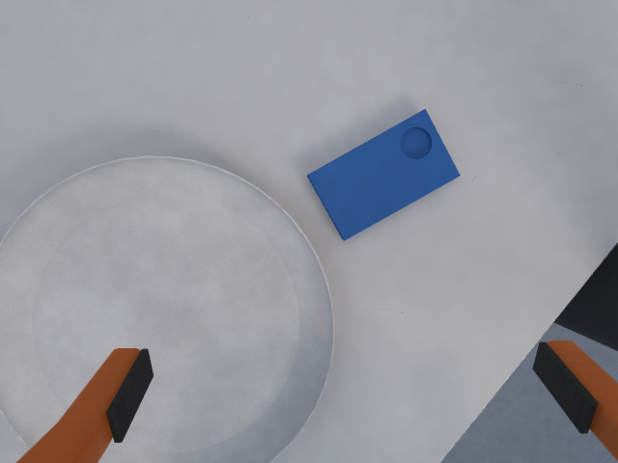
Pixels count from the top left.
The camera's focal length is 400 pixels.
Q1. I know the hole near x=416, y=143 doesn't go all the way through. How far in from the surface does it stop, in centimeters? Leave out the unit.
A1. 0.4

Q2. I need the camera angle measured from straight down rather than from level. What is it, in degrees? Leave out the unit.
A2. 4

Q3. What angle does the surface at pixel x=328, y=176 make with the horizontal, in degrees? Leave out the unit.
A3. 0

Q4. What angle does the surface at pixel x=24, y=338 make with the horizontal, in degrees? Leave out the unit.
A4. 21

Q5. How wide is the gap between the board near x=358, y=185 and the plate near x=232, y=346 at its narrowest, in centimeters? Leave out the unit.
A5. 2.2

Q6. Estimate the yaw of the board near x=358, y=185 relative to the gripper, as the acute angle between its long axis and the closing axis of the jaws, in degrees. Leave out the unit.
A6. 28

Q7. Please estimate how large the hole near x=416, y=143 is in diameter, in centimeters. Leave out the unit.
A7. 2.1

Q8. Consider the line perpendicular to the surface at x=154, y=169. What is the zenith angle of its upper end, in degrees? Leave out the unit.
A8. 35

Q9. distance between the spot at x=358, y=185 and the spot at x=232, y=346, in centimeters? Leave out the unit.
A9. 13.5

